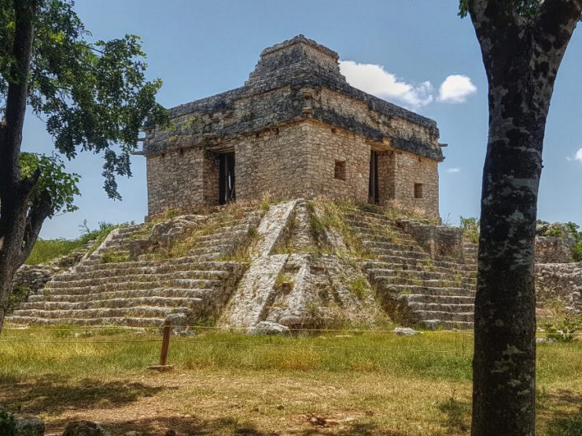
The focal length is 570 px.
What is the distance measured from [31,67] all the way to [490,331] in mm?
6614

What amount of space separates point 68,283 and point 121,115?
889cm

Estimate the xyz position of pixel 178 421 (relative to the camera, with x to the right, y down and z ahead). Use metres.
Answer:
(-1.04, 1.88, 5.39)

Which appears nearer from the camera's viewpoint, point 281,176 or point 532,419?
point 532,419

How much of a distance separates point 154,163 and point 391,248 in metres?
9.54

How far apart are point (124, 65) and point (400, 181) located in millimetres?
12019

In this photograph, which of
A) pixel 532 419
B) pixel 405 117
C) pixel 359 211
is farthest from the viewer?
pixel 405 117

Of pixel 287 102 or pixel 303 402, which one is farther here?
pixel 287 102

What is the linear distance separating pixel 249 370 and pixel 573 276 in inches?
441

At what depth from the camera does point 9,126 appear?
5.49 meters

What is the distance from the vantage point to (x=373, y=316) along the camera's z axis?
11.7m

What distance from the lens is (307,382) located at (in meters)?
6.91

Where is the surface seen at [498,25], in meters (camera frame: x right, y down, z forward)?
(1.43, -1.33, 3.85)

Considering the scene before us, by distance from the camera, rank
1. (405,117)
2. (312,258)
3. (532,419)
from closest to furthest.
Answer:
(532,419)
(312,258)
(405,117)

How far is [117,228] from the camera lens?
19210mm

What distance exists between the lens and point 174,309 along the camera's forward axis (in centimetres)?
1185

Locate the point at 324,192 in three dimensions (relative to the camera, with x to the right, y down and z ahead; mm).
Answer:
(966, -746, 16409)

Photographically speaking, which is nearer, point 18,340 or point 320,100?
point 18,340

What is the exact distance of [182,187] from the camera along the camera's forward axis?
62.9 ft

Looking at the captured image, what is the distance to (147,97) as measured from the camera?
8.54 m

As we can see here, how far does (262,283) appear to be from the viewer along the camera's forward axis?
1222 cm

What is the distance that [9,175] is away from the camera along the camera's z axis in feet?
17.7

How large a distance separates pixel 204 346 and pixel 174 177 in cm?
1081
